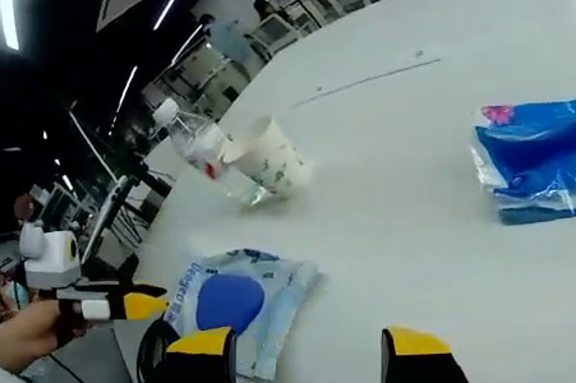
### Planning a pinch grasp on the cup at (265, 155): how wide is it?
2.3 in

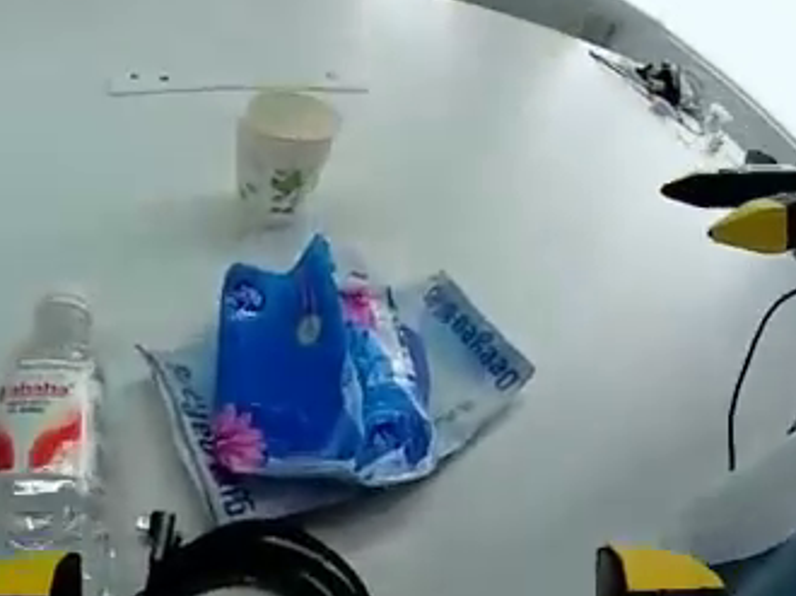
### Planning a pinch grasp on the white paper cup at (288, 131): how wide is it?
2.3 in

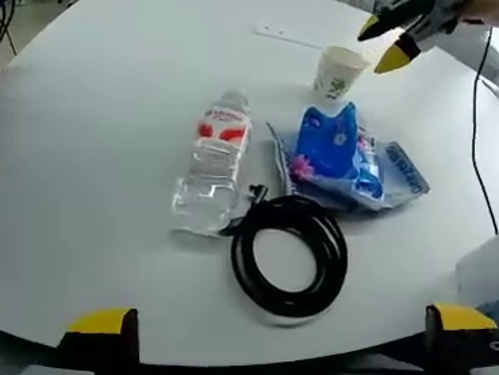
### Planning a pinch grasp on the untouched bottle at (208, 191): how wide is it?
1.8 in

